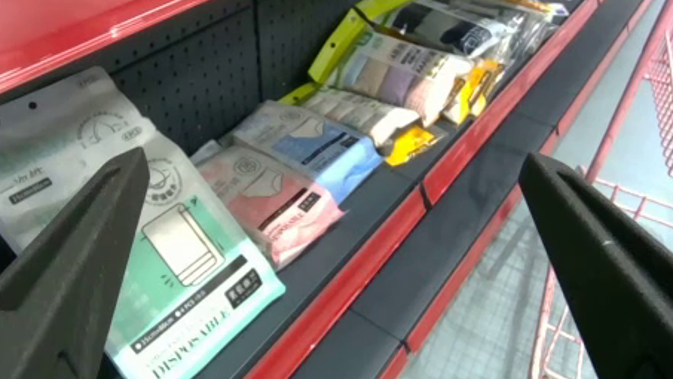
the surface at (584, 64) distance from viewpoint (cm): 161
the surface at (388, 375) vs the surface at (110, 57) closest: surface at (110, 57)
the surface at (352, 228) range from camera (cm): 61
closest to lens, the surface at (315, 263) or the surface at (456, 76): surface at (315, 263)
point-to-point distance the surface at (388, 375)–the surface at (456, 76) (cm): 55
